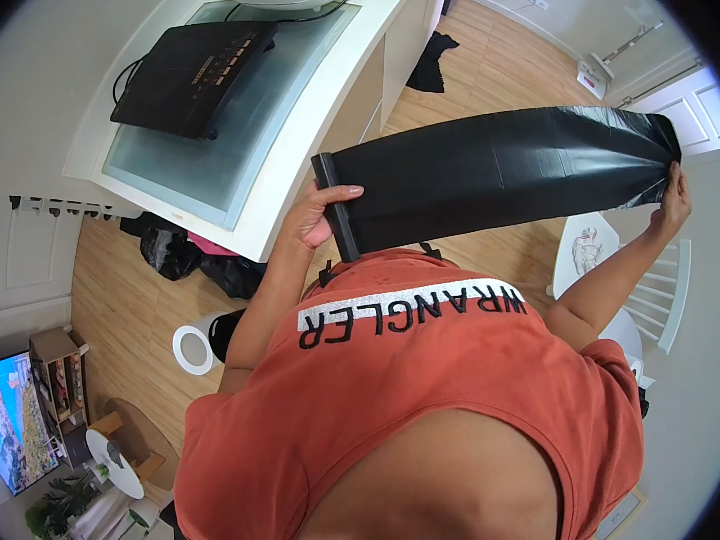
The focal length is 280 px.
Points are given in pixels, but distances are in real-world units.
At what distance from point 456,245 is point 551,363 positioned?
116.4 centimetres

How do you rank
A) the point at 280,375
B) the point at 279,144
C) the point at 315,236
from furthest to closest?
the point at 279,144 → the point at 315,236 → the point at 280,375

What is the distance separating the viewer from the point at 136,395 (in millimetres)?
1367

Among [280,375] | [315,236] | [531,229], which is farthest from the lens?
[531,229]

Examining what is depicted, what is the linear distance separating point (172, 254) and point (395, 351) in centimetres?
133.7

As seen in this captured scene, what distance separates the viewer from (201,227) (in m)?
0.425

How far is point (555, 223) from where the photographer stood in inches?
47.71

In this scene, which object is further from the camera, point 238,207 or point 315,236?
point 238,207

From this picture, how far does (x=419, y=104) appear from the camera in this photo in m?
1.225

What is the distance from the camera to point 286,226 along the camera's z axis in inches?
13.30

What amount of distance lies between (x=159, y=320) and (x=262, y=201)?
1437 millimetres

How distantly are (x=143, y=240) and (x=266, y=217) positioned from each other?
1166 millimetres

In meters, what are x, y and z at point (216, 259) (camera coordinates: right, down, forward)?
(-0.606, -0.049, 1.059)

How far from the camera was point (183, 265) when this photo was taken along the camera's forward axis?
1113 millimetres

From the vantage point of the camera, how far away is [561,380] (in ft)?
0.418

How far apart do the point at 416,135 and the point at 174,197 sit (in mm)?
450

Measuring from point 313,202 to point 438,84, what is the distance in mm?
1355

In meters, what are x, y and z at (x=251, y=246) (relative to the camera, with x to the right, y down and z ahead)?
(-0.176, -0.040, 0.426)

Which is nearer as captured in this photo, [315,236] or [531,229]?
[315,236]

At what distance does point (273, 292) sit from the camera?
0.346 metres

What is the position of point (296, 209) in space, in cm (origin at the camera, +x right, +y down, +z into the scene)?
(-7.7, -7.6, 33.2)

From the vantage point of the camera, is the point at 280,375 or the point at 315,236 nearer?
the point at 280,375

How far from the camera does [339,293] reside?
9.01 inches
